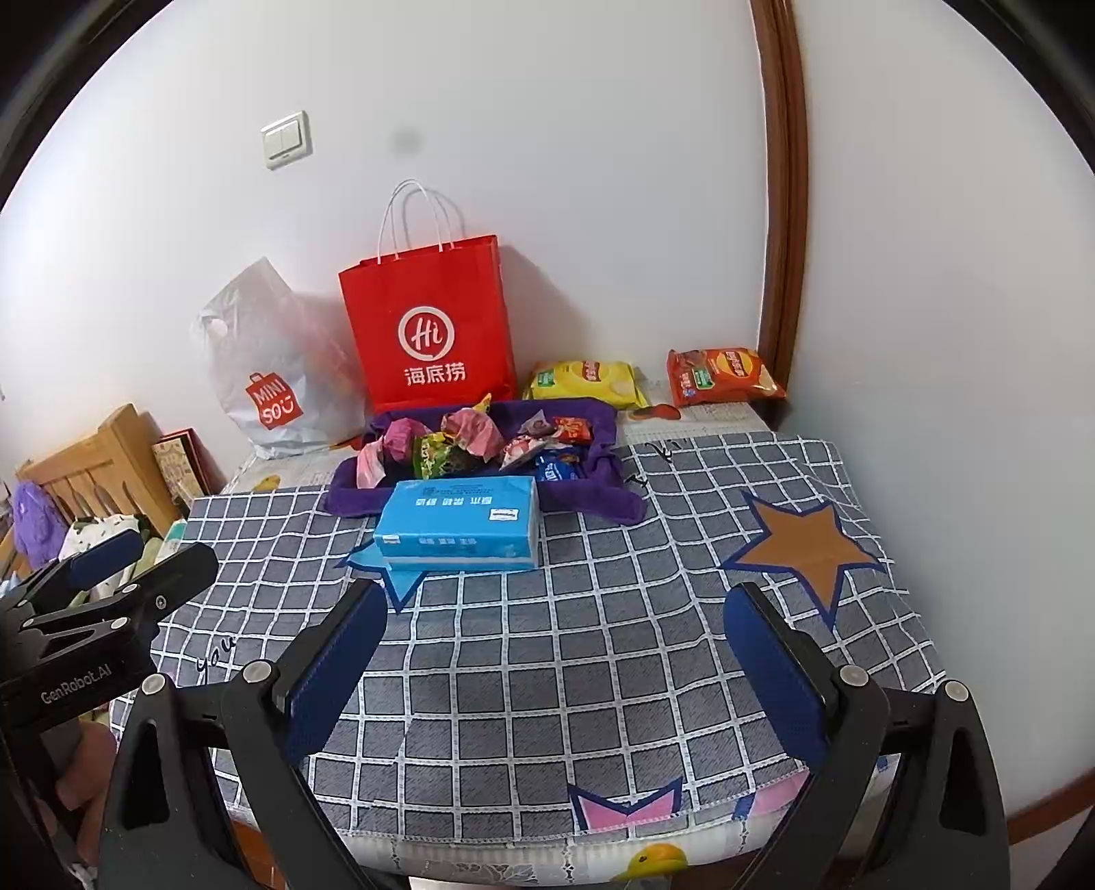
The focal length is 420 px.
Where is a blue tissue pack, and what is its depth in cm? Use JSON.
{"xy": [480, 524], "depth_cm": 37.5}
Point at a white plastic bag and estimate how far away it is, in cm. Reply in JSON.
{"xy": [287, 378], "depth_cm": 52.6}
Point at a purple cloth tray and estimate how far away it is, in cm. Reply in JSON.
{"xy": [602, 496], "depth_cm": 43.9}
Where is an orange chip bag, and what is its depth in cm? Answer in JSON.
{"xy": [701, 375], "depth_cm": 64.1}
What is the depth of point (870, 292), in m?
0.412
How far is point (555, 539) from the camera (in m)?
0.431
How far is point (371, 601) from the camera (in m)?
0.097
